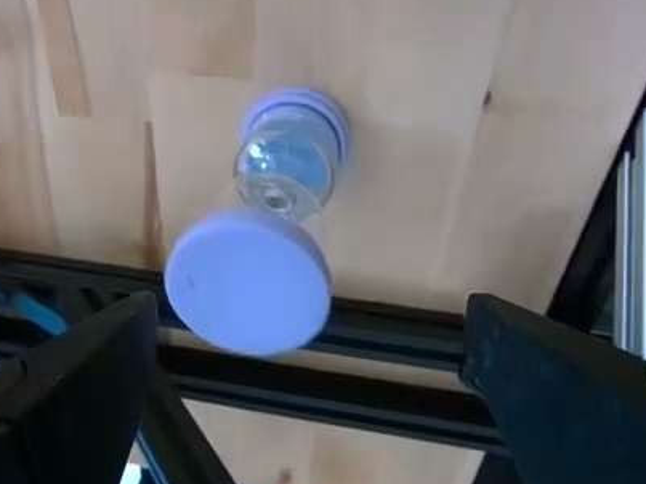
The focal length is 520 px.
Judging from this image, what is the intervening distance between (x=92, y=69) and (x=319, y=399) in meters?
0.19

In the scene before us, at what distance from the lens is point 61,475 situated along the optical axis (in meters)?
0.07

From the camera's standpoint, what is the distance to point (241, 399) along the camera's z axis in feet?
0.92

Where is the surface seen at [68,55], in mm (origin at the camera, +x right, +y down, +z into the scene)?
(-105, -77, 201)

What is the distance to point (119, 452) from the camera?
0.08 m

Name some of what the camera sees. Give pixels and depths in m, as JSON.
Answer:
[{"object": "black frame rail", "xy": [387, 399], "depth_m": 0.278}]

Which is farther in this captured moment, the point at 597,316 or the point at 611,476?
the point at 597,316

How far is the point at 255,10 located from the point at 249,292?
112 millimetres

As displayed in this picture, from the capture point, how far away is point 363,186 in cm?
22.4

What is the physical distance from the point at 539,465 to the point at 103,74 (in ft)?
0.66

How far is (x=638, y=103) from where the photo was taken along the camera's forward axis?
0.20m

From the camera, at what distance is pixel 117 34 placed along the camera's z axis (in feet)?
0.64

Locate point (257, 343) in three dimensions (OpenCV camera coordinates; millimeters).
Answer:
(-18, 28, 143)

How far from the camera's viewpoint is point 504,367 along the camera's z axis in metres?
0.10

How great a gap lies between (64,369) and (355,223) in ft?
0.58

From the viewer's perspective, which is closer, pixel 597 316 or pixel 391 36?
pixel 391 36

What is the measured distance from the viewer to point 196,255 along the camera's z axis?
0.13 m

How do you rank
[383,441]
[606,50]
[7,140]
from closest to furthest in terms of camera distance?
[606,50] → [7,140] → [383,441]
